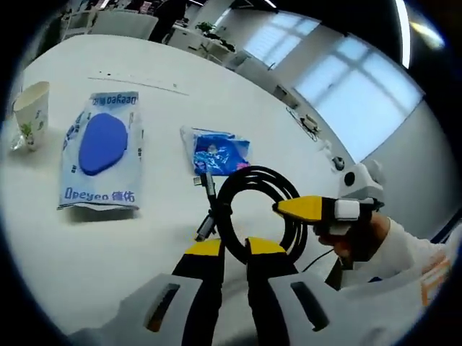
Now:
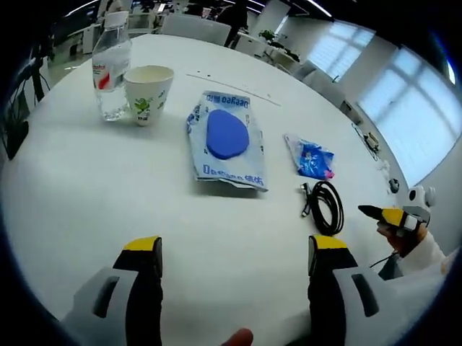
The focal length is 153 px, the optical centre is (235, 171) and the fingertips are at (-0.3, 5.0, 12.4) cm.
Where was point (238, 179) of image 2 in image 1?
[102, 200]
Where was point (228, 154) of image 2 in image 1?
[97, 168]
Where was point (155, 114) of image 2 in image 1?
[38, 136]
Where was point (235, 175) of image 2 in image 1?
[100, 194]
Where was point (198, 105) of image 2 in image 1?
[81, 113]
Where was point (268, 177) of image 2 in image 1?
[144, 189]
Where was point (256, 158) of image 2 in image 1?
[131, 166]
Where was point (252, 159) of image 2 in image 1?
[125, 169]
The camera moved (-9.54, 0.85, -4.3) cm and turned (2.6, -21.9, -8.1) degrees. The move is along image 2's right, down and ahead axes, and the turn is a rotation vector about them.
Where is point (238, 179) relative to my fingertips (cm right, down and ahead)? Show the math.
Match in image 1: (102, 200)
Lens distortion: too large to triangulate
Depth ≈ 19.6 cm
Right of the camera = (x - centre x) * depth / focal length = (238 - 235) * 19.6 / 153 = 0.4 cm
Down from the camera = (y - centre y) * depth / focal length = (179 - 171) * 19.6 / 153 = 1.0 cm
From the fingertips = (right, down, depth) - fingertips = (0.4, 1.0, 19.6) - (-0.3, 5.0, 12.4) = (0.7, -4.0, 7.2) cm
Would closing now pinch that exact spot? no
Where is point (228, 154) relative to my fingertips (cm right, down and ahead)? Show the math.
Match in image 1: (97, 168)
Lens distortion: too large to triangulate
Depth ≈ 22.1 cm
Right of the camera = (x - centre x) * depth / focal length = (228 - 235) * 22.1 / 153 = -1.0 cm
Down from the camera = (y - centre y) * depth / focal length = (154 - 171) * 22.1 / 153 = -2.5 cm
From the fingertips = (right, down, depth) - fingertips = (-1.0, -2.5, 22.1) - (-0.3, 5.0, 12.4) = (-0.7, -7.5, 9.7) cm
Would closing now pinch that exact spot? no
